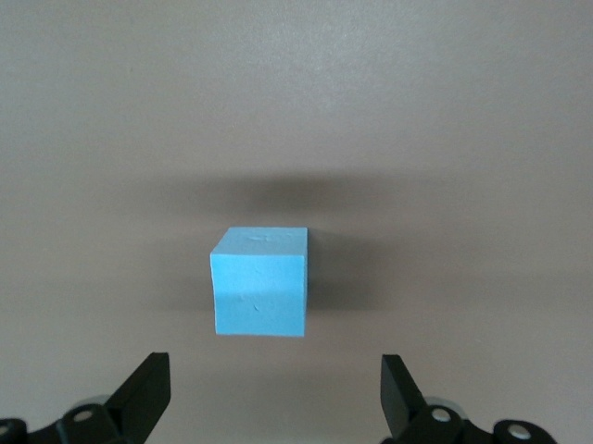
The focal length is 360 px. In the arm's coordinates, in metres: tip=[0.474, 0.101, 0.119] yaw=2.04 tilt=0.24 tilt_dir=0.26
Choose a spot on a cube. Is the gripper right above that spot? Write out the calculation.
Cube: pixel (259, 281)
Spot straight below the gripper: (287, 295)
Gap right in the picture ≈ -0.016 m
Gap up in the picture ≈ 0.009 m
Picture right, in the arm's axes = (cos(yaw), sin(yaw)) = (cos(2.04), sin(2.04)) = (-0.452, 0.892)
Picture up, in the arm's axes = (-sin(yaw), cos(yaw)) = (-0.892, -0.452)
Move = gap right × picture right + gap up × picture up = -0.016 × (-0.452, 0.892) + 0.009 × (-0.892, -0.452) = (-0.001, -0.018) m
New position = tip + move = (0.474, 0.101) + (-0.001, -0.018) = (0.473, 0.083) m
Length of the move = √((-0.001)² + (-0.018)²) = 0.018 m
Lined up (within 0.02 m)? 0.018 < 0.02, so yes
